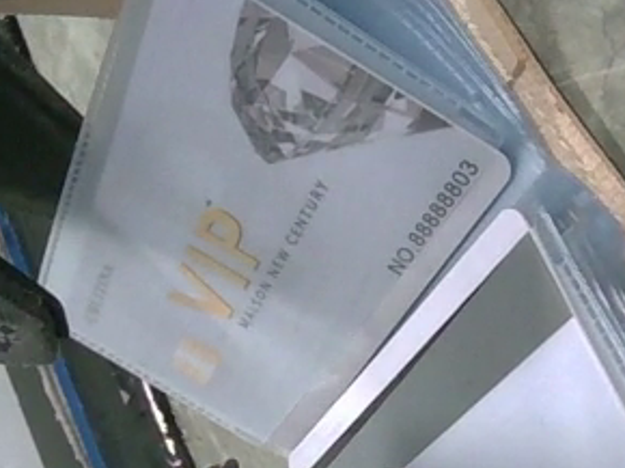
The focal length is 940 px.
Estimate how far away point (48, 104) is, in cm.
15.3
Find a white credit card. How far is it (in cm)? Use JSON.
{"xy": [276, 193], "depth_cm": 14.2}
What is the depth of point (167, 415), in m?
0.27
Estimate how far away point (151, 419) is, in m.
0.27
